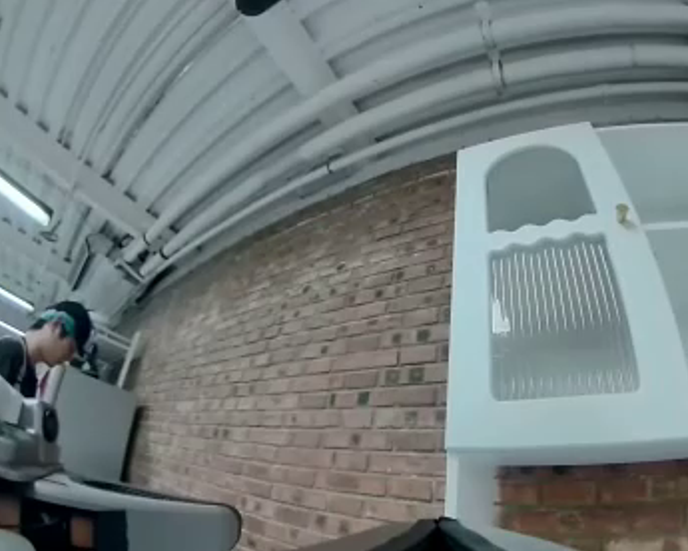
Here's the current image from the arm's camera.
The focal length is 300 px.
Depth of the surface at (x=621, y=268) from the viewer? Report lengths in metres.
0.30 m
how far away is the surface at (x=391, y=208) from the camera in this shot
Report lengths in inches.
51 in
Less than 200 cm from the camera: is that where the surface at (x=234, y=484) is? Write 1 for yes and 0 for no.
1
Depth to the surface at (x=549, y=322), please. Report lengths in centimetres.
34 cm
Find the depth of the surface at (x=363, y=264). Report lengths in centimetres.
116 cm
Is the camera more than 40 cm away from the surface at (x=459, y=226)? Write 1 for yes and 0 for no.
1
